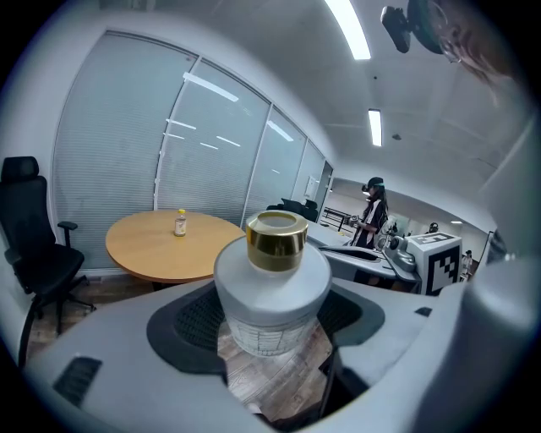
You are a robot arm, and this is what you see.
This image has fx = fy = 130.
**Which object lies further away from the lens, the point at (x=305, y=148) or the point at (x=370, y=148)?**
the point at (x=370, y=148)

**Distance from the point at (x=200, y=191) to the container @ (x=272, y=292)? Give it in metres. A rough figure will do. (Use "skip" if it's out of view.)**
approximately 1.5 m

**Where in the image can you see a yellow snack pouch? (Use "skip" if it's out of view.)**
skip

